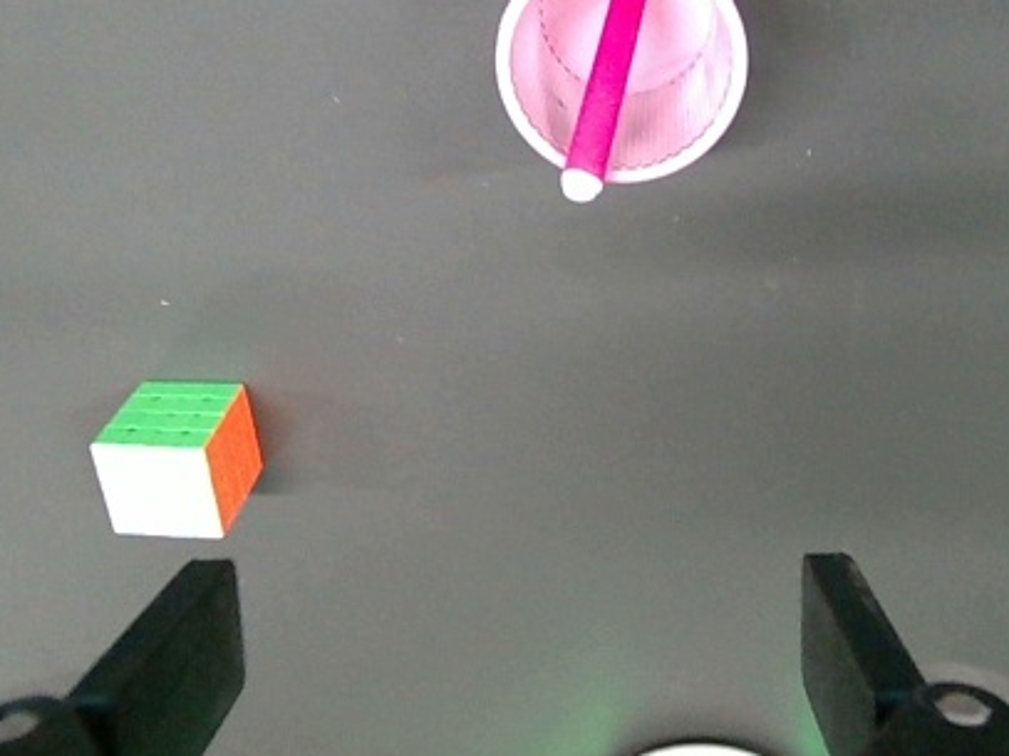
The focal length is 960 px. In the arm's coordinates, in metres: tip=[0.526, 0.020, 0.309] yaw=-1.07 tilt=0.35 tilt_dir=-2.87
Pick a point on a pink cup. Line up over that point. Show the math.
Pink cup: pixel (680, 83)
Where the gripper would land: (606, 165)
Offset right in the picture ~ 0.029 m
Offset up in the picture ~ 0.016 m
Picture right, in the arm's axes = (cos(yaw), sin(yaw)) = (cos(-1.07), sin(-1.07)) = (0.480, -0.877)
Picture up, in the arm's axes = (-sin(yaw), cos(yaw)) = (0.877, 0.480)
Move = offset right * picture right + offset up * picture up = 0.029 * (0.480, -0.877) + 0.016 * (0.877, 0.480) = (0.028, -0.018) m
New position = tip + move = (0.526, 0.020) + (0.028, -0.018) = (0.554, 0.002) m
Length of the move = sqrt(0.028**2 + (-0.018)**2) = 0.033 m
Already lined up (within 0.02 m)? 0.033 >= 0.02, so no
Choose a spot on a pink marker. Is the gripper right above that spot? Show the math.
Pink marker: pixel (586, 169)
Where the gripper would land: (606, 165)
Offset right in the picture ~ -0.003 m
Offset up in the picture ~ 0.019 m
Picture right, in the arm's axes = (cos(yaw), sin(yaw)) = (cos(-1.07), sin(-1.07)) = (0.480, -0.877)
Picture up, in the arm's axes = (-sin(yaw), cos(yaw)) = (0.877, 0.480)
Move = offset right * picture right + offset up * picture up = -0.003 * (0.480, -0.877) + 0.019 * (0.877, 0.480) = (0.015, 0.012) m
New position = tip + move = (0.526, 0.020) + (0.015, 0.012) = (0.541, 0.032) m
Length of the move = sqrt(0.015**2 + 0.012**2) = 0.019 m
Lined up (within 0.02 m)? 0.019 < 0.02, so yes
